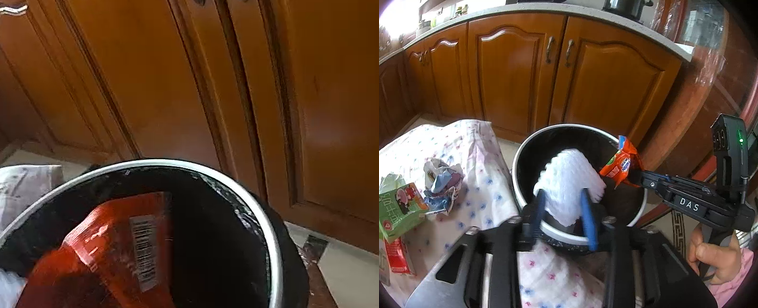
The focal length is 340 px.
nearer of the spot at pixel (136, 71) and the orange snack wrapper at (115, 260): The orange snack wrapper at (115, 260).
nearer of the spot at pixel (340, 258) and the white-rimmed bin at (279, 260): The white-rimmed bin at (279, 260).
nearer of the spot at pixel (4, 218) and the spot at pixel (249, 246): The spot at pixel (249, 246).
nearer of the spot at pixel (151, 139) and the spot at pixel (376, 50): The spot at pixel (376, 50).
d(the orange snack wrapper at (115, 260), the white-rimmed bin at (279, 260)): 3 inches.
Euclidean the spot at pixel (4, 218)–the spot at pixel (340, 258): 25 inches.
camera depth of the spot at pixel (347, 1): 14 inches.
